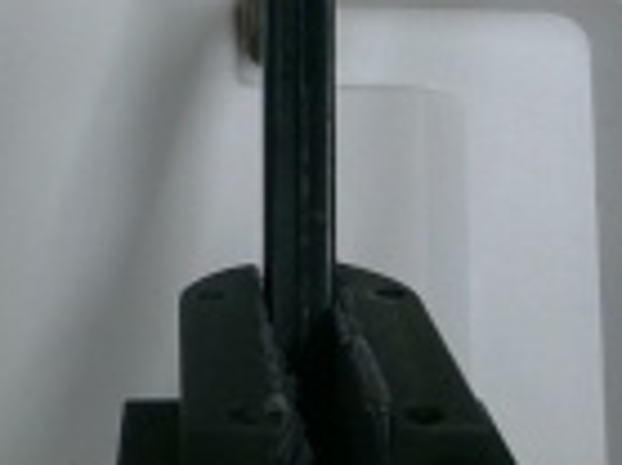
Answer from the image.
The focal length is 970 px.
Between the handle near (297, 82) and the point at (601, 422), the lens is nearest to the handle near (297, 82).
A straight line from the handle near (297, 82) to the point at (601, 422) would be 11.9 cm long.
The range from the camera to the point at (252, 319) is 10.2 cm.
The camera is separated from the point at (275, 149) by 11.7 cm.
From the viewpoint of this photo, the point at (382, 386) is 8.7 cm away.
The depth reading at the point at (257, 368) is 8.9 cm.
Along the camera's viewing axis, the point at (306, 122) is 11.7 cm out.
